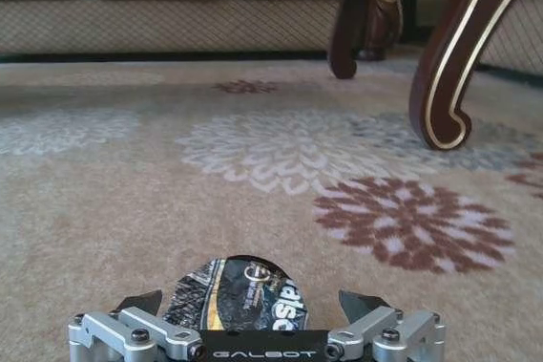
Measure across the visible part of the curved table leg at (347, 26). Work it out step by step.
Physical size ≈ 8.8 cm
Edges: (335, 24), (361, 30)
Size in pixels = √((361 − 335)² + (30 − 24)²) = 27 px
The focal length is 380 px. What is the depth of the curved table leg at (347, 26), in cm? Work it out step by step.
Distance from the camera = focal length × physical size / size in pixels = 380 × 8.8 / 27 = 123.9 cm
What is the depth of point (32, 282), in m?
0.339
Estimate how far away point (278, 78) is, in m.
1.247
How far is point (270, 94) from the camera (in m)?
1.031
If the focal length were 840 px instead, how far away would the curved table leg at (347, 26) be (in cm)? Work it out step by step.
Distance from the camera = focal length × physical size / size in pixels = 840 × 8.8 / 27 = 273.8 cm
